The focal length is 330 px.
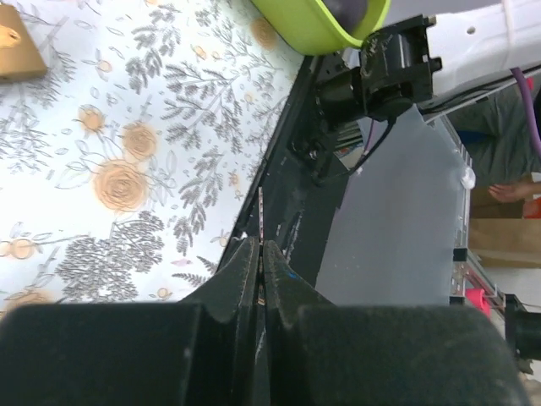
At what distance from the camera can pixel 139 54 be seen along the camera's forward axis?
0.28 m

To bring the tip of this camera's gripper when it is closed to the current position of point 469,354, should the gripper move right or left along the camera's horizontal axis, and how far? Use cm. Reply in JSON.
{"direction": "right", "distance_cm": 2.1}

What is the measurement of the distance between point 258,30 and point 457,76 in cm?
22.3

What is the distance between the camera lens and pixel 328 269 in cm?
40.9

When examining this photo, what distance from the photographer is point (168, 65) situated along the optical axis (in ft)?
0.99

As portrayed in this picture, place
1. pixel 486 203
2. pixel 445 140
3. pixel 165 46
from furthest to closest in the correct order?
pixel 486 203
pixel 445 140
pixel 165 46

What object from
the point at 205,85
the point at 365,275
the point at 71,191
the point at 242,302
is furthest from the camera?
the point at 365,275

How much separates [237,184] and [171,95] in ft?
0.34

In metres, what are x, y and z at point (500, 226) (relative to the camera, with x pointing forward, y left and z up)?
(1.759, -1.267, -0.108)

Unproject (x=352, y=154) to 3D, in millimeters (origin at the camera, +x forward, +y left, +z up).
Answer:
(478, -128, 74)

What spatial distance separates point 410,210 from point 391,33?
333 mm

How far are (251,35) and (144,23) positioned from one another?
0.13 metres

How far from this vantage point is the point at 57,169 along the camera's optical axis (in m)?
0.23

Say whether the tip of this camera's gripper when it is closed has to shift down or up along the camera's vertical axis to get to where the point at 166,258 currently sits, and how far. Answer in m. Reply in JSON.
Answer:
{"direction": "down", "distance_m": 0.025}

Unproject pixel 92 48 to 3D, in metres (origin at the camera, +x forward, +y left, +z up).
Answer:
(0.258, 0.135, 0.124)

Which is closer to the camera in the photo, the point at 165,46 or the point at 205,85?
the point at 165,46

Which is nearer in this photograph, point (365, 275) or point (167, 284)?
point (167, 284)

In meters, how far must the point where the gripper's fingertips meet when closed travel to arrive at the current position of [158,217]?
0.15

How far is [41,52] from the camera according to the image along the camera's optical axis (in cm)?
23.4

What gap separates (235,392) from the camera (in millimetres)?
61

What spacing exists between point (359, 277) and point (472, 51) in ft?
0.95

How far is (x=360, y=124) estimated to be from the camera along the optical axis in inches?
19.73

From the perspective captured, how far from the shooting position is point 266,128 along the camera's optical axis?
373 millimetres

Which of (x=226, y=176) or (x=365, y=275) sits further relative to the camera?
(x=365, y=275)

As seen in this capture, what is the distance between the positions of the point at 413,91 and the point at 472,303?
54.6cm

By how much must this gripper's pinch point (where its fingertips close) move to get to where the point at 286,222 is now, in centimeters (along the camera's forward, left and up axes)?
(22.5, -2.7, 0.0)

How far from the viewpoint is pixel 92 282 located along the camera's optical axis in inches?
9.22
